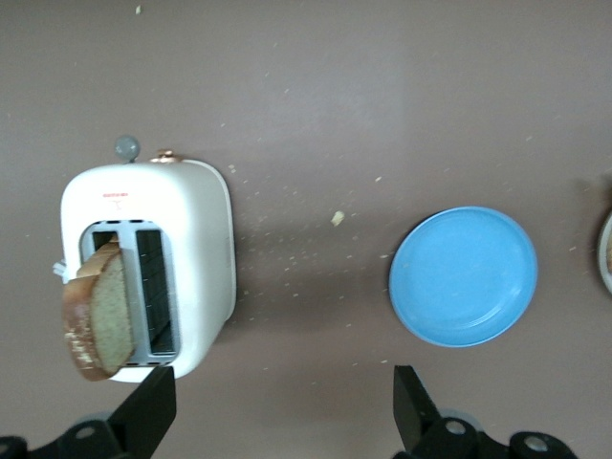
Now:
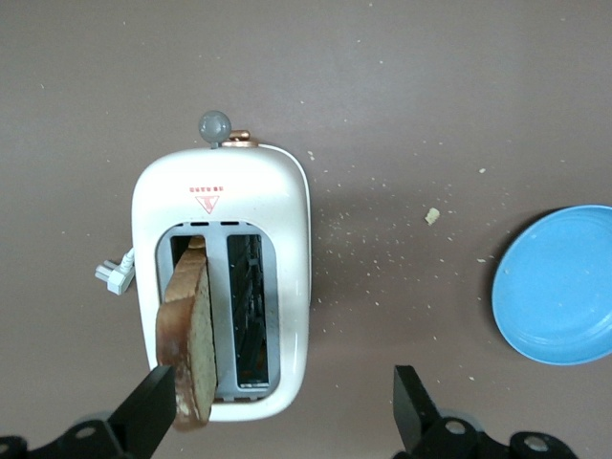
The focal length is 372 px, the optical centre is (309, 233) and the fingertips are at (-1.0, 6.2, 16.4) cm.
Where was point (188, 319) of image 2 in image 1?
[89, 289]
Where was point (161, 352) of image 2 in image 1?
[66, 313]
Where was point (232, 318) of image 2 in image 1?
[144, 297]
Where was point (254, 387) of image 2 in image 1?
[163, 354]
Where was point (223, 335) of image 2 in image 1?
[136, 311]
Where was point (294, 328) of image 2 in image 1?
[191, 305]
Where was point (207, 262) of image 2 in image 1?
[120, 252]
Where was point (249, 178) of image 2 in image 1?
[148, 186]
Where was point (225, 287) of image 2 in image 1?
[135, 272]
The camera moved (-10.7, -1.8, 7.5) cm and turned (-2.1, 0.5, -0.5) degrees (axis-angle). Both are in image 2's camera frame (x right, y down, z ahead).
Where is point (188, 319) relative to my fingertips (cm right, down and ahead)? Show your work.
Same point in image 1: (89, 289)
Lens distortion: small
With the camera's turn undone = (89, 289) rotated by (2.1, -0.5, 0.5) degrees = (85, 273)
Disparity in x = 85 − 188 = -103 px
Pixels from centre = 85 − 309 = -224 px
Depth = (focal length × move right − pixels from centre × move ahead) / disparity = (372 × (-10.7) − (-224) × 7.5) / (-103) = (-3980.4 − (-1680)) / (-103) = -2300.4 / (-103) = 22.3 cm
Right of the camera = (x − centre x) × depth / focal length = (188 − 309) × 22.3 / 372 = -7.3 cm
Down from the camera = (y − centre y) × depth / focal length = (319 − 233) × 22.3 / 372 = 5.2 cm
Offset = (right, down, depth) − fingertips = (-7.3, 5.2, 22.3) − (-1.0, 6.2, 16.4) = (-6.3, -1.0, 5.9) cm
Is that point where the fingertips would close? no
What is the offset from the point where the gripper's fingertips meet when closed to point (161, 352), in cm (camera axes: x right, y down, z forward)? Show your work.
Same point in image 1: (66, 313)
Lens distortion: small
With the camera's turn undone = (66, 313) rotated by (2.1, -0.5, 0.5) degrees = (62, 297)
Disparity in x = 62 − 161 = -99 px
Pixels from centre = 62 − 309 = -247 px
Depth = (focal length × move right − pixels from centre × move ahead) / disparity = (372 × (-10.7) − (-247) × 7.5) / (-99) = (-3980.4 − (-1852.5)) / (-99) = -2127.9 / (-99) = 21.5 cm
Right of the camera = (x − centre x) × depth / focal length = (161 − 309) × 21.5 / 372 = -8.6 cm
Down from the camera = (y − centre y) × depth / focal length = (352 − 233) × 21.5 / 372 = 6.9 cm
Offset = (right, down, depth) − fingertips = (-8.6, 6.9, 21.5) − (-1.0, 6.2, 16.4) = (-7.6, 0.7, 5.1) cm
Is that point where the fingertips would close? no
